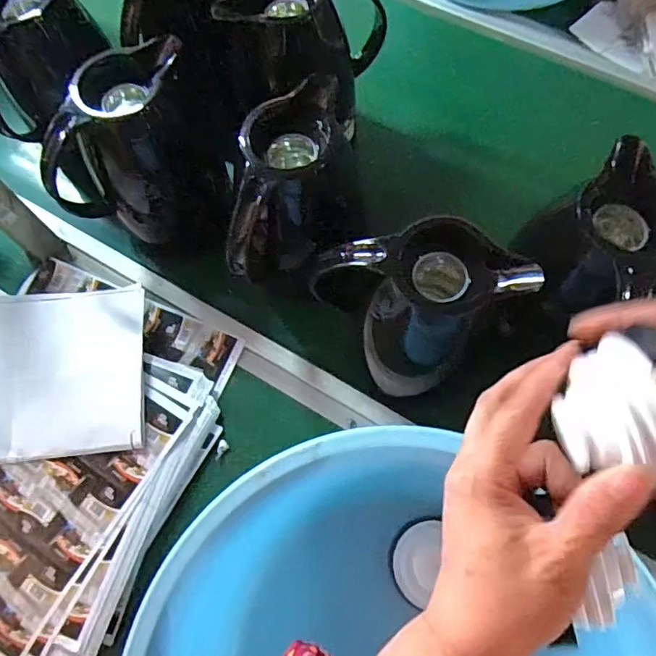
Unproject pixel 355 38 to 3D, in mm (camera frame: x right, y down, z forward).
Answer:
(28, -286, 532)

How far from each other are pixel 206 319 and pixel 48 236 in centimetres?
20.3

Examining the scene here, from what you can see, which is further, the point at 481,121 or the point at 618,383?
the point at 481,121

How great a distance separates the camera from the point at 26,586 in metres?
0.470

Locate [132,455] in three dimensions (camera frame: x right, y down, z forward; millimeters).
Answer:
(-183, 119, 505)

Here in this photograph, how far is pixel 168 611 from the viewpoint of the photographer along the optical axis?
0.373 meters

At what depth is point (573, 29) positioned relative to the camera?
27.50 inches

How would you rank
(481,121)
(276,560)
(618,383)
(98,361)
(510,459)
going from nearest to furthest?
(618,383)
(510,459)
(276,560)
(98,361)
(481,121)

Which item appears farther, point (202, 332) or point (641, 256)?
point (202, 332)

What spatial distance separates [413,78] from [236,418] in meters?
0.488

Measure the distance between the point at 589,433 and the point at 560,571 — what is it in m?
0.060

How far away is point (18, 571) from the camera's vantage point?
47.7cm

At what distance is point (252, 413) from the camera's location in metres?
0.549

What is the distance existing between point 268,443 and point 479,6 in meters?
0.621

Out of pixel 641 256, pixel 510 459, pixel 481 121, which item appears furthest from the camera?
pixel 481 121

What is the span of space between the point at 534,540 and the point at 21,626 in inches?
17.94

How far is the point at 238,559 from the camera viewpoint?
43.5 centimetres

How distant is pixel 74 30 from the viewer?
54.3 centimetres

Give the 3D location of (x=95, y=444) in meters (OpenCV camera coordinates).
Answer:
(-0.218, 0.109, 0.504)

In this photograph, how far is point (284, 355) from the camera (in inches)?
22.10

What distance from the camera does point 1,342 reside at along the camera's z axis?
1.791ft

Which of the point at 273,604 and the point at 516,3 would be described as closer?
the point at 273,604

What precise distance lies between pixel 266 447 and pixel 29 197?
399mm
